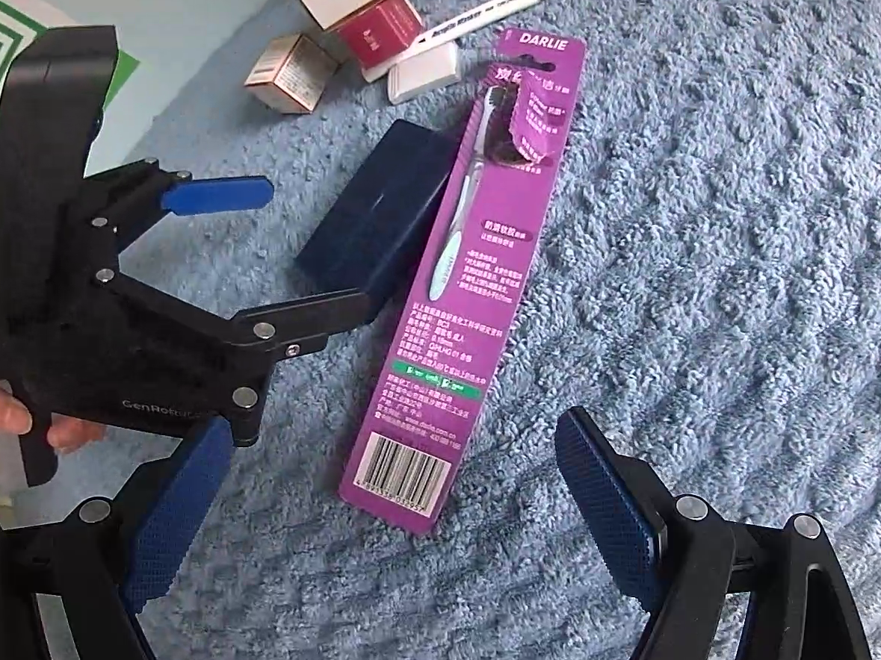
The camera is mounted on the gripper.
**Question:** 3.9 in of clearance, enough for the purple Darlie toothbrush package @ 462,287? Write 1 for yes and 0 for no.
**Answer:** 1

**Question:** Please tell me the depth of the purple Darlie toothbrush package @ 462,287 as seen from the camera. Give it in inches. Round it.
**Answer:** about 7 in

